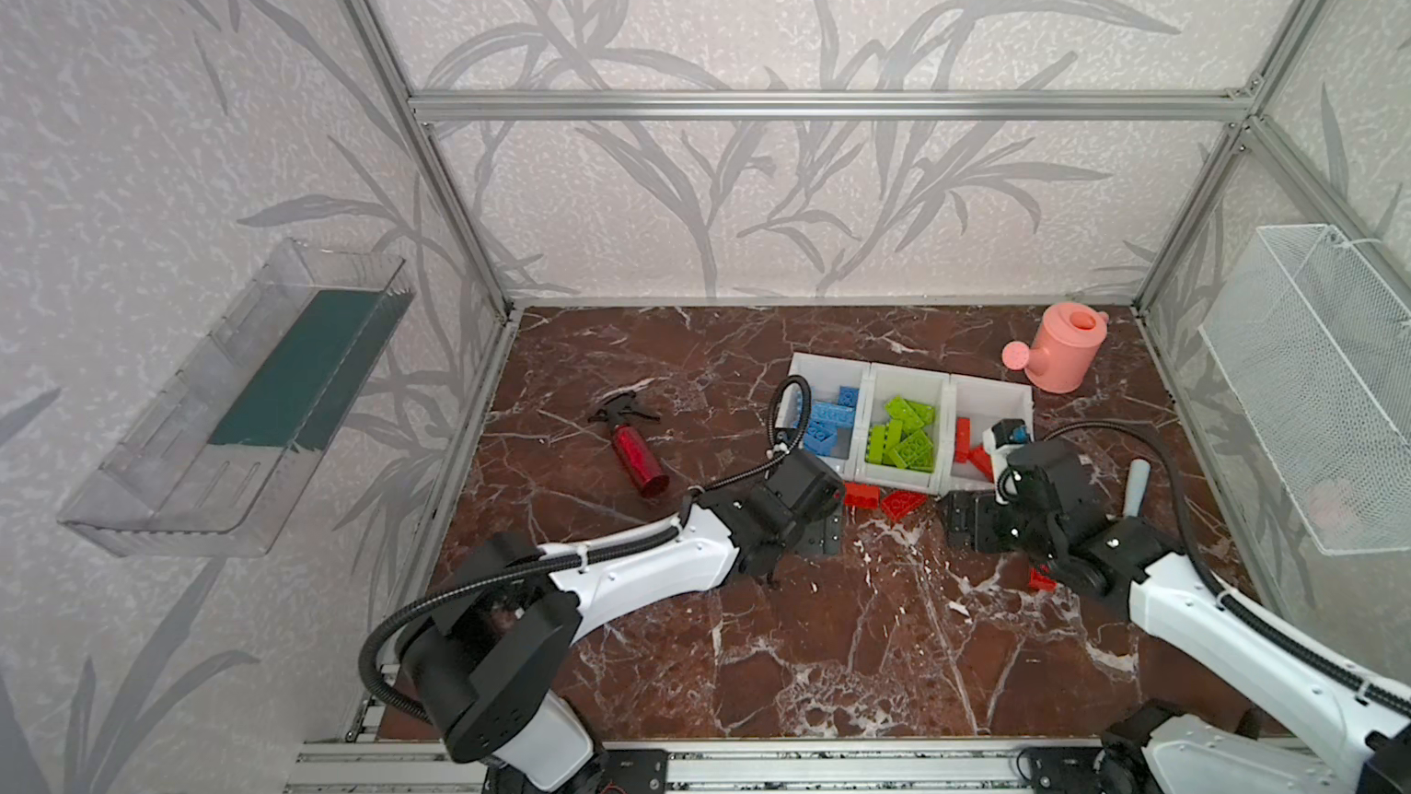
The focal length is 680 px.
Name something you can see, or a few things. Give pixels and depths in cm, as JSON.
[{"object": "green lego", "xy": [899, 408], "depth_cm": 105.8}, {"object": "red lego by bin", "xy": [896, 506], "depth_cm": 95.3}, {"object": "red lego", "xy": [963, 437], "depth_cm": 101.2}, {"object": "green lego", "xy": [895, 455], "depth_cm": 96.8}, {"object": "green lego", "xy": [917, 451], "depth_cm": 98.2}, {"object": "green lego near bottle", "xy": [877, 435], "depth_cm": 101.3}]
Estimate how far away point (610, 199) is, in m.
1.11
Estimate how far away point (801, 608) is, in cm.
88.4
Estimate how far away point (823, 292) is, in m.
1.26
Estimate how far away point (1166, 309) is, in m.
1.23
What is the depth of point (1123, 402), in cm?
109.4
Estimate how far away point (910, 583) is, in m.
0.90
